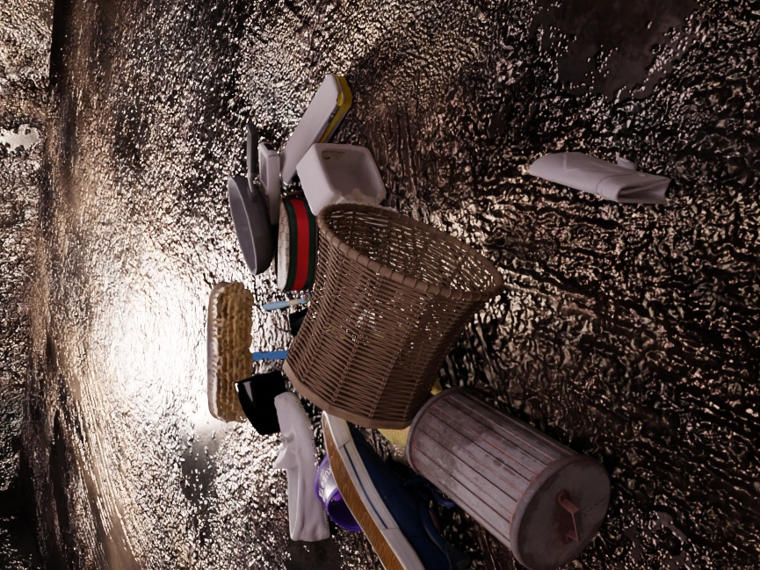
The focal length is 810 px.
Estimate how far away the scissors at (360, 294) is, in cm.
116.6
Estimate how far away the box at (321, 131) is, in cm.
128.4
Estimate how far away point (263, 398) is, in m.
1.39
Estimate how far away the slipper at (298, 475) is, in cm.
133.2
